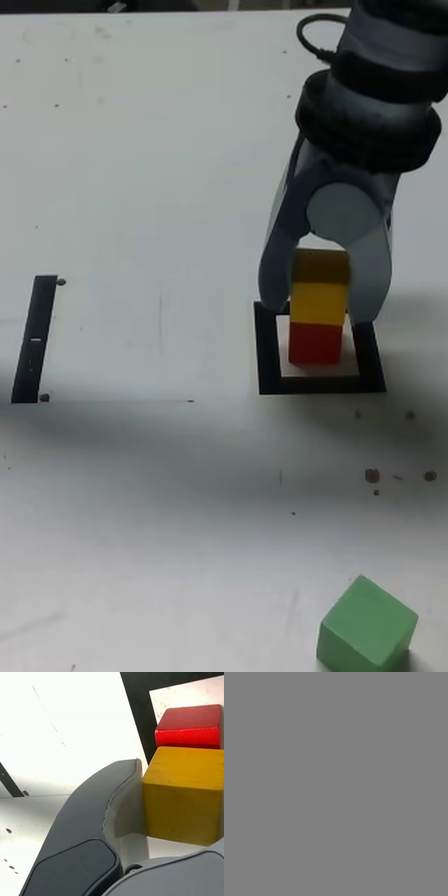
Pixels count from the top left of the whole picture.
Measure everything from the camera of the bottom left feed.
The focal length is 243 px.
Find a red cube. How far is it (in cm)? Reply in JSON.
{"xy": [189, 729], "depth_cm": 14.9}
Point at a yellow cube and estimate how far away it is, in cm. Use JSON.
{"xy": [184, 794], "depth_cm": 11.4}
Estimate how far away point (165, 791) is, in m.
0.116
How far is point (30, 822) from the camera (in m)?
0.327
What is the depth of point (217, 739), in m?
0.147
